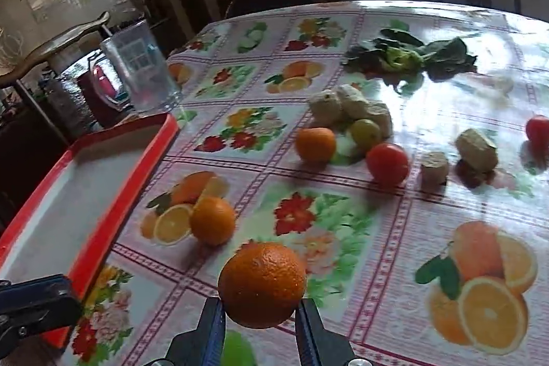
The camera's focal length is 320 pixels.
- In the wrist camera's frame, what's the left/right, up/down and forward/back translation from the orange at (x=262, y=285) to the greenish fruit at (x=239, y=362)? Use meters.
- Left by 0.012 metres, then down by 0.058 metres, then forward by 0.059 metres
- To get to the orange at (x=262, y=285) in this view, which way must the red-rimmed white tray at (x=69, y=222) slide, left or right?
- Right
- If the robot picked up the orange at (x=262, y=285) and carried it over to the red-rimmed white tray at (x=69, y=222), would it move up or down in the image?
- Up
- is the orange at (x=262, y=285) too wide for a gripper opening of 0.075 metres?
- No
